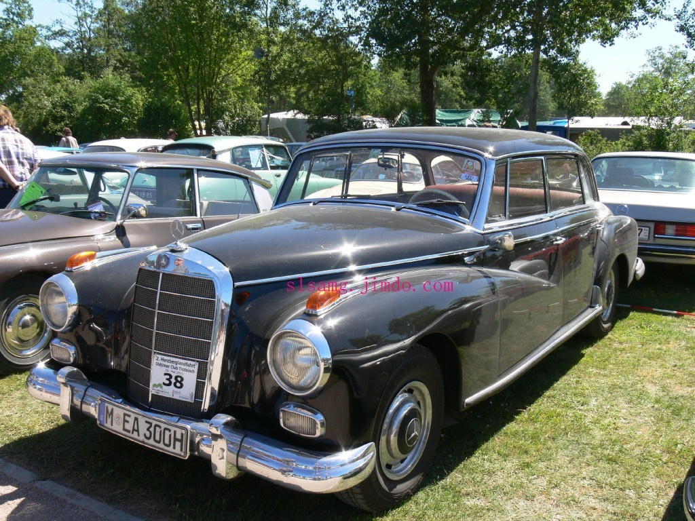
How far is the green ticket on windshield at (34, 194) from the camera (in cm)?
532.0
